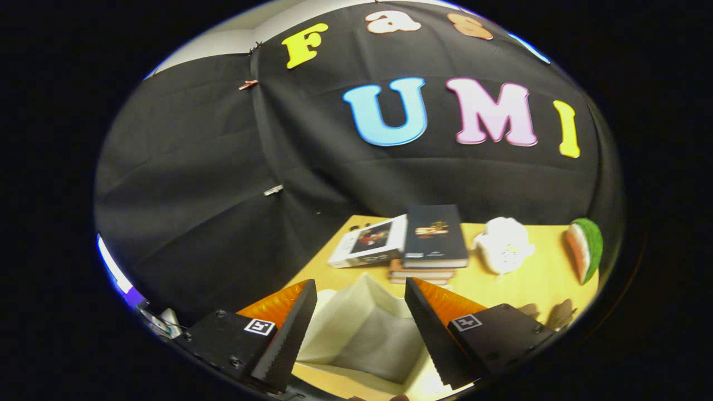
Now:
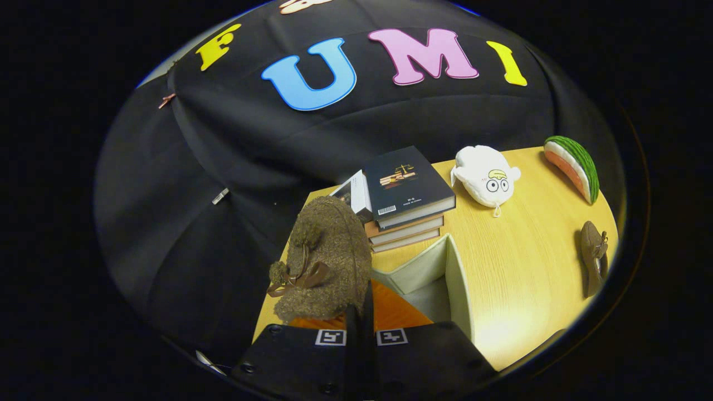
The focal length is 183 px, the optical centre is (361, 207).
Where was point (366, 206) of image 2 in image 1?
[399, 247]
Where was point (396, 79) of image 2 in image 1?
[460, 136]
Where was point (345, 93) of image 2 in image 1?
[412, 138]
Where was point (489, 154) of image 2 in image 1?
[514, 228]
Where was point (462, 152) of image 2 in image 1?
[492, 222]
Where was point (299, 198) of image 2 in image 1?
[340, 216]
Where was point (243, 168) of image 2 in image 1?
[301, 174]
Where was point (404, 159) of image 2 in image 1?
[442, 215]
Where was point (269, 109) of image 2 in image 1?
[343, 132]
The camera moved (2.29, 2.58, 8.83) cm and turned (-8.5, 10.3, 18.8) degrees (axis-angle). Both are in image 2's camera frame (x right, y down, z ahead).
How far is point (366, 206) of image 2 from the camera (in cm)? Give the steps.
Same point in image 1: (399, 247)
Lens distortion: too large to triangulate
Depth by eye ~ 37.4 cm
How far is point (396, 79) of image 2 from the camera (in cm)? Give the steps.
Same point in image 1: (460, 136)
Lens distortion: too large to triangulate
Depth by eye ~ 47.1 cm
